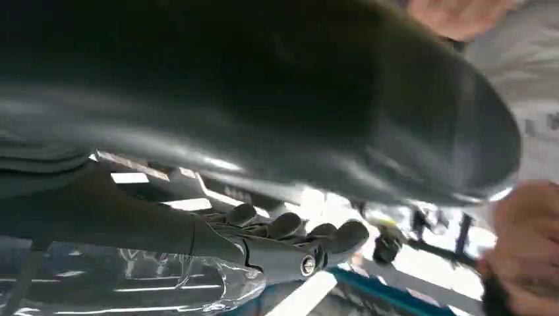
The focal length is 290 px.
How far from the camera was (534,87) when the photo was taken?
55.5 cm
